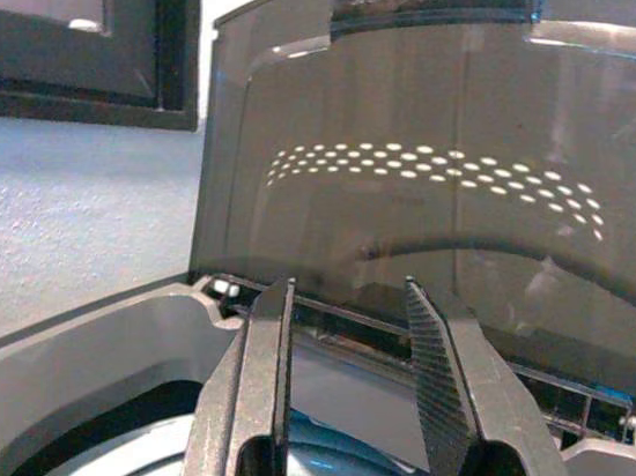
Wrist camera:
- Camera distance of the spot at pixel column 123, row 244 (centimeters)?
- 57.1 centimeters
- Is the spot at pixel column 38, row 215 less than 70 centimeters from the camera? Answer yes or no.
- yes
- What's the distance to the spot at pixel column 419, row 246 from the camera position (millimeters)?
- 365 millimeters
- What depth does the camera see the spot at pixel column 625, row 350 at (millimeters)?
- 291 millimeters
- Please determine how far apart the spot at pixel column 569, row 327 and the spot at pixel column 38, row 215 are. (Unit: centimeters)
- 49.5 centimeters
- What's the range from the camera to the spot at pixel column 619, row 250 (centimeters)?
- 29.3 centimeters
